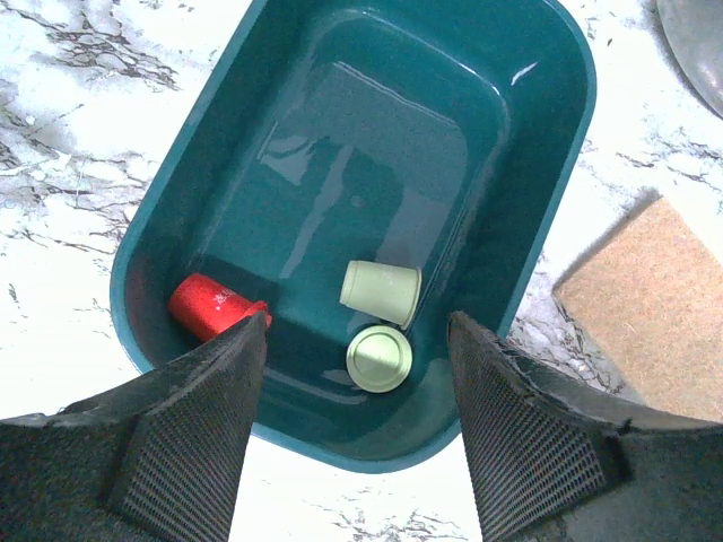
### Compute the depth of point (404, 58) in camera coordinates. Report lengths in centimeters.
Approx. 26 cm

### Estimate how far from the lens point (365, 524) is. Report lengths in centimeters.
Approx. 25 cm

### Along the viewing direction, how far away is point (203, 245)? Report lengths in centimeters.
Approx. 24 cm

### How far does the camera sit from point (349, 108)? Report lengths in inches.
Approx. 10 in

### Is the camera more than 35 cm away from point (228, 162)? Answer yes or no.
No

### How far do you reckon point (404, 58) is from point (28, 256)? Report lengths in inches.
Approx. 9 in

